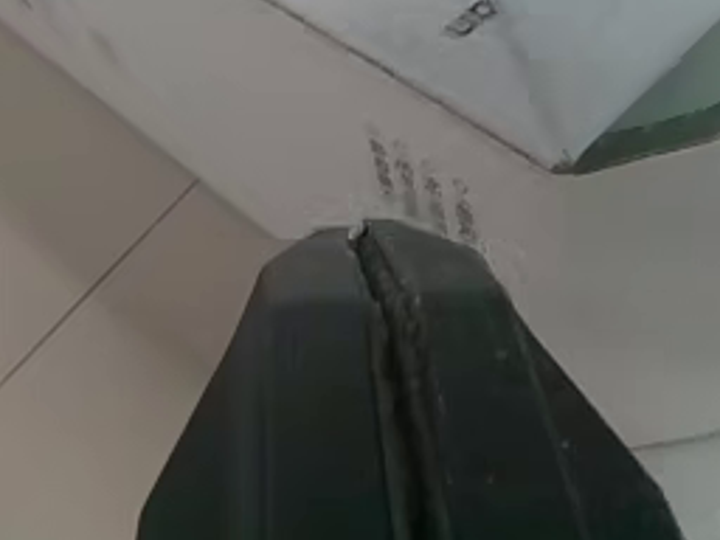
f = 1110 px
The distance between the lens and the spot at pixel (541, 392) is 2.7 inches.
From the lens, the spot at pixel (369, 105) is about 6.0 inches away.
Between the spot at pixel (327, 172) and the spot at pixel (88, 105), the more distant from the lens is the spot at pixel (88, 105).
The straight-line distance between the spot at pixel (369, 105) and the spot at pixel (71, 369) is 4.2 inches.
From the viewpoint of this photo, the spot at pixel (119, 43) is 8.6 inches away.
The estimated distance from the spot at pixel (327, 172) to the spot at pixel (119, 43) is 2.6 inches.
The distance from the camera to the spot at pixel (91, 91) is 10.4 inches.
